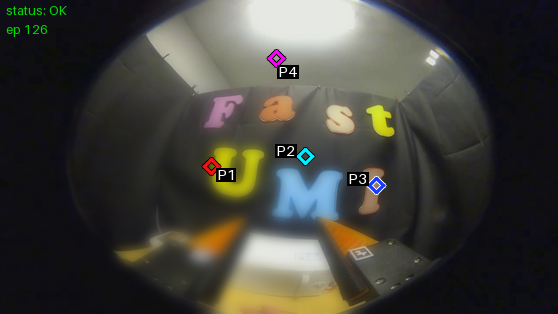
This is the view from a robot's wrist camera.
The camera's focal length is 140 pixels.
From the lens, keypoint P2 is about 72.7 centimeters away.
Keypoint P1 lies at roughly 76.2 centimeters from the camera.
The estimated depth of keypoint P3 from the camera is 64.9 centimeters.
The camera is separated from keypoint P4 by 145.2 centimeters.
